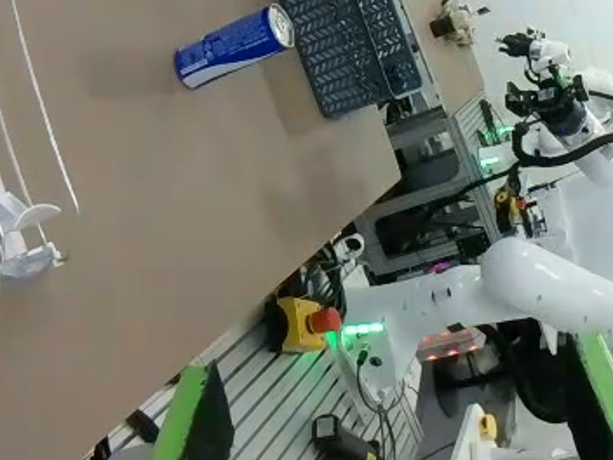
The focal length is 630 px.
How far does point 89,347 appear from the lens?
49.4 centimetres

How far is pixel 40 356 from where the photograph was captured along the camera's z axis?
0.45 m

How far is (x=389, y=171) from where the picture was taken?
48.36 inches

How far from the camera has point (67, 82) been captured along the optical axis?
0.54m

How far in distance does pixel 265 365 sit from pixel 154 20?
1.720 feet

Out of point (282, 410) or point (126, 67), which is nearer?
point (126, 67)

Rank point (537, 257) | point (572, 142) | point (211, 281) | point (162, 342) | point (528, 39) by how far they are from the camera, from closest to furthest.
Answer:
1. point (162, 342)
2. point (211, 281)
3. point (537, 257)
4. point (572, 142)
5. point (528, 39)

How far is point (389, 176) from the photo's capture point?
122.0 centimetres

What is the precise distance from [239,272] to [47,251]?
0.959 ft

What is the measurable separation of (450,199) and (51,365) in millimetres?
2826

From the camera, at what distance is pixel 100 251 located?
20.92 inches

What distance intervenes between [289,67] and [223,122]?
0.801 feet

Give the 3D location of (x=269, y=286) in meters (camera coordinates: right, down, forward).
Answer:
(-0.046, 0.068, 0.752)

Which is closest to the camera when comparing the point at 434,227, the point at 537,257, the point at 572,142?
the point at 537,257

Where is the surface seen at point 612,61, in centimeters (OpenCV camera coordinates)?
(226.9, -124.7, 419.0)

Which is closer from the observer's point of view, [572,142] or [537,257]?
[537,257]

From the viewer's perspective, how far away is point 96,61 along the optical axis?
57.9 cm

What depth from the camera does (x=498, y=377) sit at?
360.0 cm

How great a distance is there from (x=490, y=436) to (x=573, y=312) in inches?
22.05

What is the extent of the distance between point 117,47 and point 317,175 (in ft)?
1.34

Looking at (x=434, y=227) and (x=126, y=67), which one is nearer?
(x=126, y=67)

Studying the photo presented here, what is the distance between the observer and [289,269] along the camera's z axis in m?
0.80

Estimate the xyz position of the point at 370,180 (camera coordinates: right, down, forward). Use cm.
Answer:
(11.4, -8.9, 112.7)
